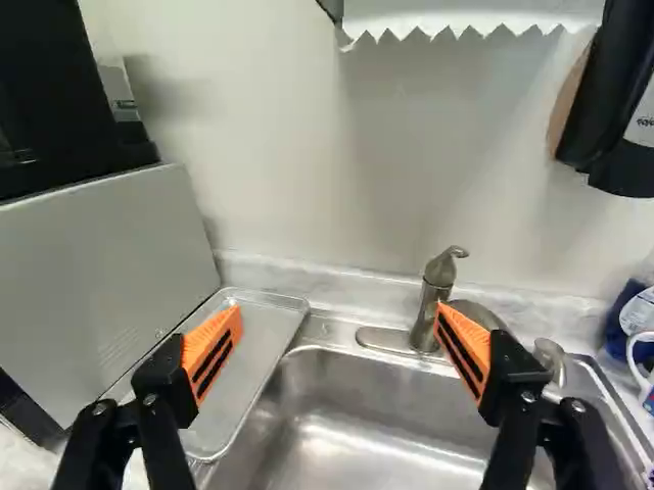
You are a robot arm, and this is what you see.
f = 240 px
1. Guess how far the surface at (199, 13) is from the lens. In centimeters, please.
38.6 cm
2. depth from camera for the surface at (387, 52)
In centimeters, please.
35.6 cm
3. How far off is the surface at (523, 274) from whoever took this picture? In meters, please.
0.463 m
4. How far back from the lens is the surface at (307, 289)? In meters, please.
0.577 m
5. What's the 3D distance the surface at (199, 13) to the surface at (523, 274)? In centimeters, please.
73.2 cm
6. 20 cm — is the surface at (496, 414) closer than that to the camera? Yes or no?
Yes
